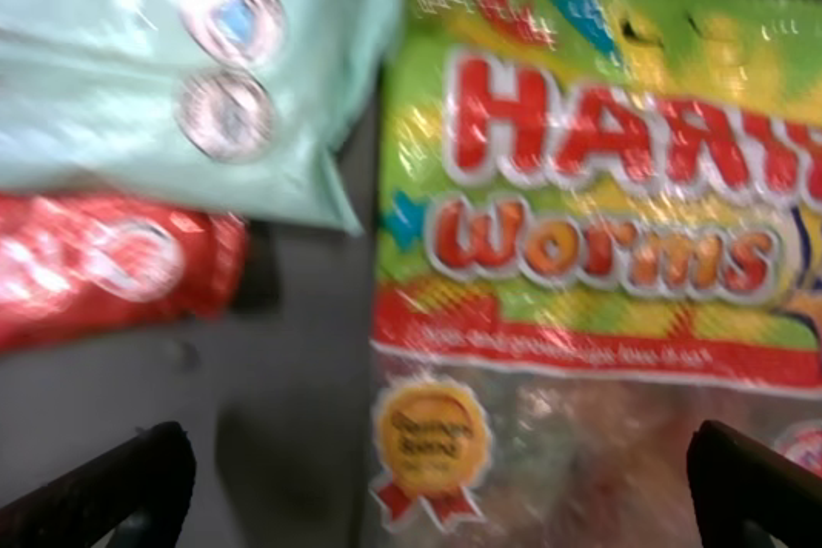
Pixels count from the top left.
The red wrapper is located 7.3 centimeters from the end effector's fingertips.
